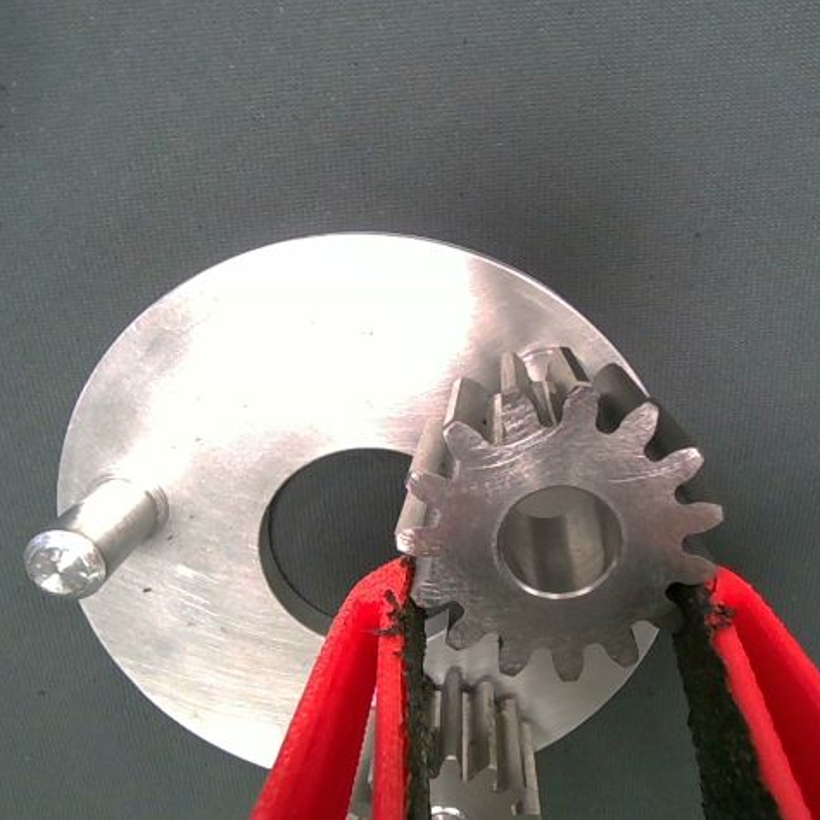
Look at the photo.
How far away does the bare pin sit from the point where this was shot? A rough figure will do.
The bare pin sits about 12 centimeters away.
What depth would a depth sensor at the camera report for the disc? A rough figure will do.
14 centimeters, roughly.
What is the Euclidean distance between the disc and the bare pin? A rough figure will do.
Close to 3 centimeters.
